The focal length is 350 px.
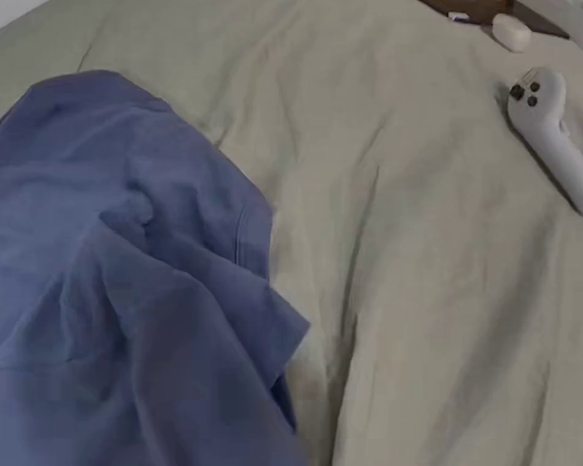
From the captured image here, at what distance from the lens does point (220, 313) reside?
157 millimetres

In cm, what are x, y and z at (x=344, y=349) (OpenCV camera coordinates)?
(2.8, 5.7, 16.9)

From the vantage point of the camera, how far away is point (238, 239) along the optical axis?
18.3cm

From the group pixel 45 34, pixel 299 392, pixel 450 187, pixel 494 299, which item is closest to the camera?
pixel 299 392

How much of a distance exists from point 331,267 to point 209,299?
2.78 inches

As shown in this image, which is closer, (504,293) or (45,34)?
(504,293)

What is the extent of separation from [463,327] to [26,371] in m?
0.251

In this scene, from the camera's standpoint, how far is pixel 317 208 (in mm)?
214

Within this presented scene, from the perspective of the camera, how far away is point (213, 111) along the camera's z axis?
26.8 centimetres

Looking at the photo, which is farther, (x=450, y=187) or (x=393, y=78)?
(x=393, y=78)

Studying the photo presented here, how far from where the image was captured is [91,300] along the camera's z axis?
16.4 centimetres

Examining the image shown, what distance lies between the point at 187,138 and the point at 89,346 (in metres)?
0.143

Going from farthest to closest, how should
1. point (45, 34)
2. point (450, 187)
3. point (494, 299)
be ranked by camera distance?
point (45, 34)
point (450, 187)
point (494, 299)

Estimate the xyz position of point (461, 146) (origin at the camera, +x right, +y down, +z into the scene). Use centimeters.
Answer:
(12.8, -6.9, 24.5)

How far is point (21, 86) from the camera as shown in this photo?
364mm

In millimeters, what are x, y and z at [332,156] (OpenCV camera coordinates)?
(29, -52, 236)

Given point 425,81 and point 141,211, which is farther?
point 425,81

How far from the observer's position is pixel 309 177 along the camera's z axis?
0.744ft

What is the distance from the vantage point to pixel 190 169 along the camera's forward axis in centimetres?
20.1

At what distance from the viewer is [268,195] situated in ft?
0.723

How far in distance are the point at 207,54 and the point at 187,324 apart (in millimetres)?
281

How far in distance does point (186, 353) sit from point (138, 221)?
0.281 ft
